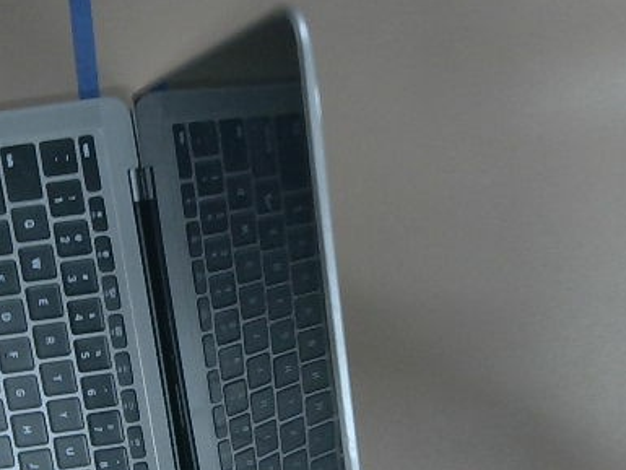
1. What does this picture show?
An open laptop, seen turned on its side, rests on a plain beige-grey surface.
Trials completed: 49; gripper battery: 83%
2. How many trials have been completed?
49 trials
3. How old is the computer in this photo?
The photo can't show its age.
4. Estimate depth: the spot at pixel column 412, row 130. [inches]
14 inches from the camera.
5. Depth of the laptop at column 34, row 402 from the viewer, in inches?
14 inches.
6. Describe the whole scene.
A silver laptop with black keys lies open on a plain beige-grey surface, and part of it runs out of view on the left. Its dark screen reflects the keyboard. A strip of blue tape is on the surface near the top left, and the right side is empty.
